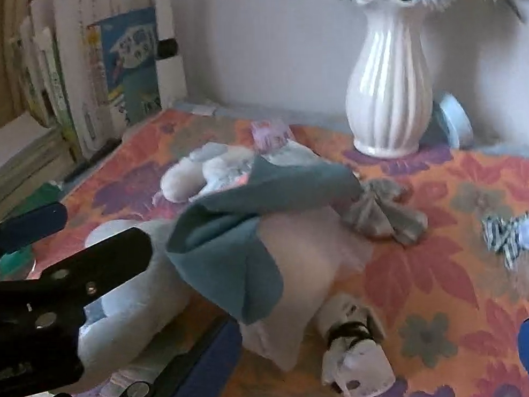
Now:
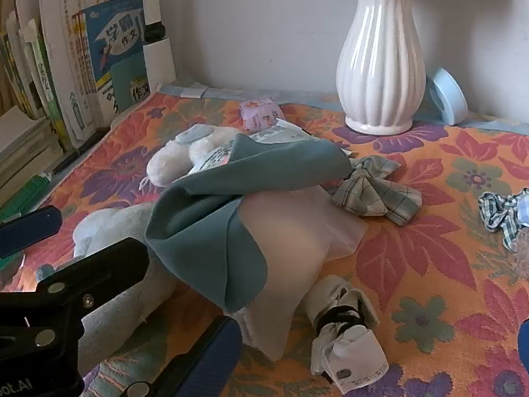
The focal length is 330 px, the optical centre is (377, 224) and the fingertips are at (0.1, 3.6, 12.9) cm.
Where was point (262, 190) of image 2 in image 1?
[279, 210]
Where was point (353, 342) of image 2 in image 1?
[363, 354]
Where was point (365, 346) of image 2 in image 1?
[374, 358]
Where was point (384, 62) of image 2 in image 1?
[393, 86]
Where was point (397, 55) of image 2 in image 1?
[405, 80]
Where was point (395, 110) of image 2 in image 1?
[402, 133]
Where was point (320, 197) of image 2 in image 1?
[332, 218]
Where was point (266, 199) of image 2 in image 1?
[283, 218]
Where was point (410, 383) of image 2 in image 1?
[415, 395]
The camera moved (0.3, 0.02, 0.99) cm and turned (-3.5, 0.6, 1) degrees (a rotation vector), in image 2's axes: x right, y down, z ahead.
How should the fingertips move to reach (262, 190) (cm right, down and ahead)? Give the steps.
In image 1: (279, 210)
Lens distortion: too large to triangulate
Estimated depth ≈ 15.3 cm
Right of the camera ≈ -5.6 cm
Down from the camera ≈ -1.6 cm
From the fingertips = (right, down, depth) − fingertips = (-5.6, -1.6, 15.3) − (0.1, 3.6, 12.9) = (-5.7, -5.2, 2.4) cm
Between the fingers? no
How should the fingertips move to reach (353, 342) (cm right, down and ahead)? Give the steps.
In image 1: (363, 354)
Lens distortion: too large to triangulate
Estimated depth ≈ 12.9 cm
Right of the camera ≈ -1.0 cm
Down from the camera ≈ 4.8 cm
From the fingertips = (right, down, depth) − fingertips = (-1.0, 4.8, 12.9) − (0.1, 3.6, 12.9) = (-1.1, 1.2, 0.0) cm
Between the fingers? maybe
